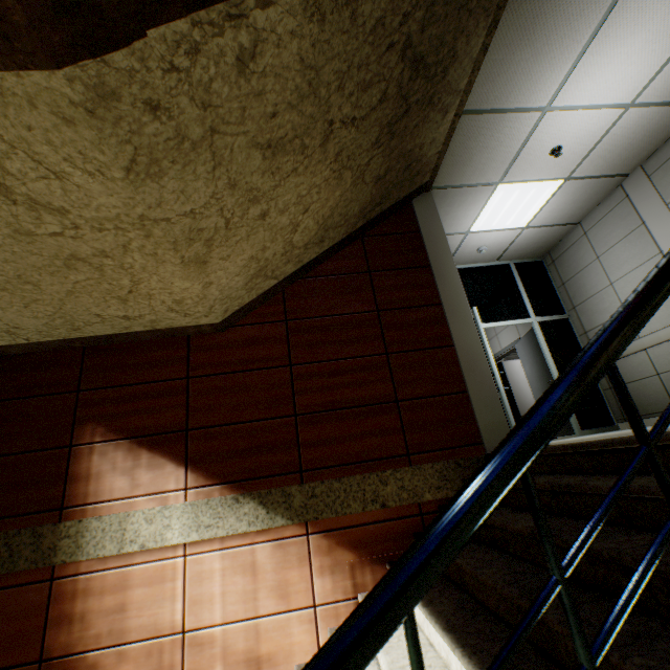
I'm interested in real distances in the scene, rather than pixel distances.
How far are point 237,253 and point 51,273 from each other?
4.03 ft

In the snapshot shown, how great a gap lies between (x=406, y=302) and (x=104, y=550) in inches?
139

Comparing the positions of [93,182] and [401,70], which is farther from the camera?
[401,70]

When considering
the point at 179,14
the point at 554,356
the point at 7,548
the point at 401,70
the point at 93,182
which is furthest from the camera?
the point at 554,356

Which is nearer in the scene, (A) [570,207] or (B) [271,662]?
(B) [271,662]

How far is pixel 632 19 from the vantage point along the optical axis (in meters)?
2.91

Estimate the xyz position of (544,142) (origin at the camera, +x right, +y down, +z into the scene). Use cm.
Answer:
(251, -229, 400)

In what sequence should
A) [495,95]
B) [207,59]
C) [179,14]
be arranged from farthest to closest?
[495,95] > [207,59] > [179,14]

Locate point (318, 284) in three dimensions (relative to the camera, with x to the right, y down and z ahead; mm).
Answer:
(-182, -571, 3766)

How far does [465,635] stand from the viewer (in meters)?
1.50

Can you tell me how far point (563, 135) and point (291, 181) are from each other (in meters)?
3.55

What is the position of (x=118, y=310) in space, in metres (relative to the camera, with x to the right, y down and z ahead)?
(-1.81, -0.21, 2.81)

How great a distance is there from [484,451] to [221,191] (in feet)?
10.2

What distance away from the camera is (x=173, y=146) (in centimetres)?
171

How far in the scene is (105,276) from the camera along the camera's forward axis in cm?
237

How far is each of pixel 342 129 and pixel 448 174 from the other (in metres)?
2.30

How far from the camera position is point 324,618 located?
2.62 m

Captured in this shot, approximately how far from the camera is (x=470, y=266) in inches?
250

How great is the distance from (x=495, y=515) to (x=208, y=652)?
7.71 feet

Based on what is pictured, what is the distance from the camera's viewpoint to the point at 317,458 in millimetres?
3070

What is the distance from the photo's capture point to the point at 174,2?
1.31 metres

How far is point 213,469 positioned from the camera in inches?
117

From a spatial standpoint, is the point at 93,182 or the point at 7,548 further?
the point at 7,548
